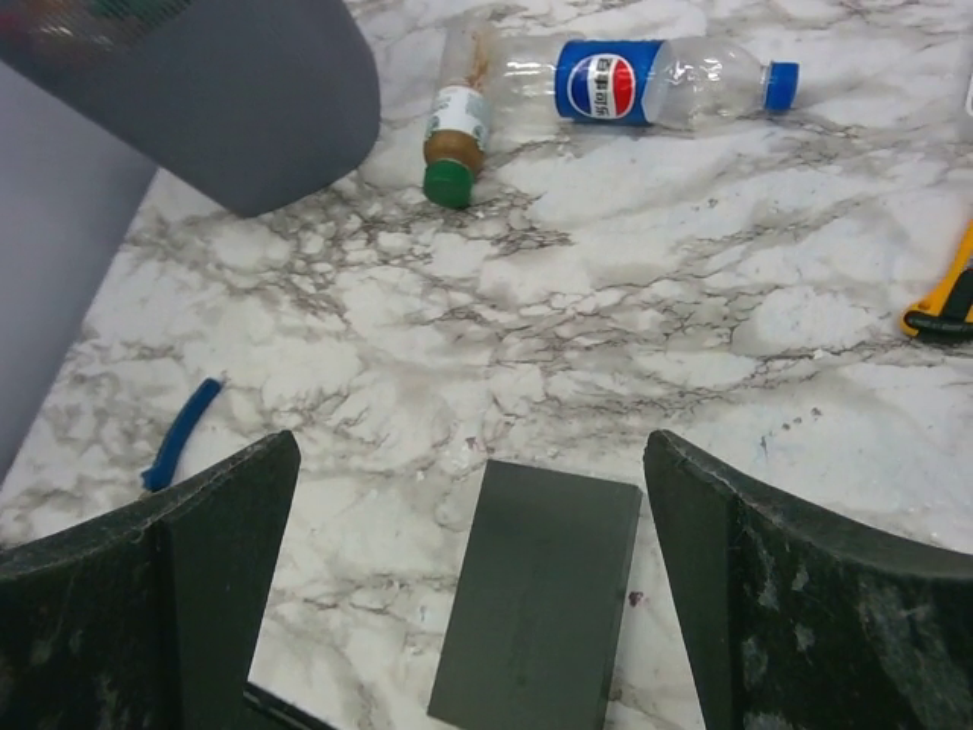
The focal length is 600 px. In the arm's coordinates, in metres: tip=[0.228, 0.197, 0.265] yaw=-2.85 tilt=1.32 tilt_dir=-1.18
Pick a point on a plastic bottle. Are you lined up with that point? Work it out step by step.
Plastic bottle: pixel (690, 84)
Spot straight below the gripper: (641, 560)
Offset right in the picture ≈ 0.082 m
Offset up in the picture ≈ 0.331 m
Picture right, in the arm's axes = (cos(yaw), sin(yaw)) = (cos(-2.85), sin(-2.85)) = (-0.958, -0.287)
Picture up, in the arm's axes = (-sin(yaw), cos(yaw)) = (0.287, -0.958)
Move = offset right × picture right + offset up × picture up = 0.082 × (-0.958, -0.287) + 0.331 × (0.287, -0.958) = (0.016, -0.341) m
Target = tip + move = (0.228, 0.197) + (0.016, -0.341) = (0.244, -0.144) m
Distance to move = √(0.016² + (-0.341)²) = 0.341 m
Lined up (within 0.02 m)? 0.341 ≥ 0.02, so no
